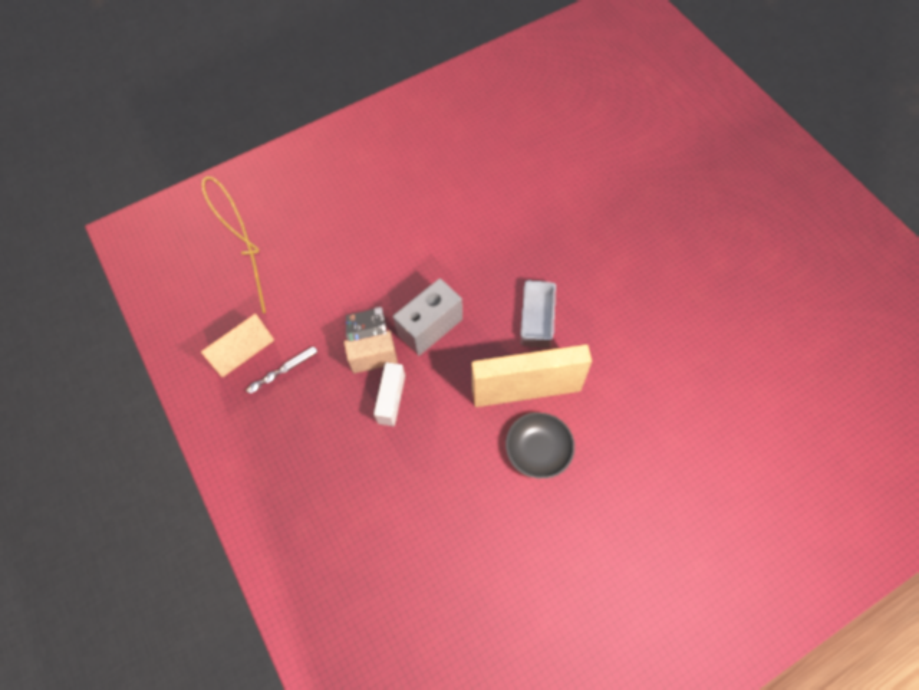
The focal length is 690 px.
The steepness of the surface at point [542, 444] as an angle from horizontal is 0 degrees.
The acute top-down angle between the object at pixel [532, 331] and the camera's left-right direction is 84 degrees.
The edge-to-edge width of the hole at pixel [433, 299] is 2.4 cm.
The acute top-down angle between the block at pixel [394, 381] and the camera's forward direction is 12 degrees.
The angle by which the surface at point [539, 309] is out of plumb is 90 degrees.
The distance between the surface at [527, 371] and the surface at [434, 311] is 17.8 cm.
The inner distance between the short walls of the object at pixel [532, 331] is 9.2 cm.
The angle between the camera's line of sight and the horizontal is 65 degrees.
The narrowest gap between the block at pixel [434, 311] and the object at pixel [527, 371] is 10.0 cm.
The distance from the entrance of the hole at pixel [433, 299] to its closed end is 1.7 cm.
